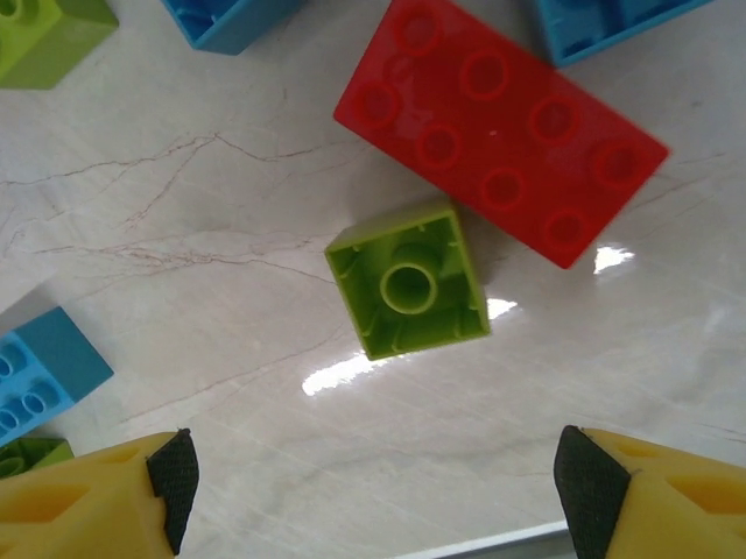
Which way do you tap the small lime green lego seen at (48,35), right or left in this view, to close the gap between it and the red lego seen at (444,93)?
right

Would moving the small lime green lego seen at (48,35) rightward in the camera view bring it horizontally closer to the red lego seen at (444,93)?
yes

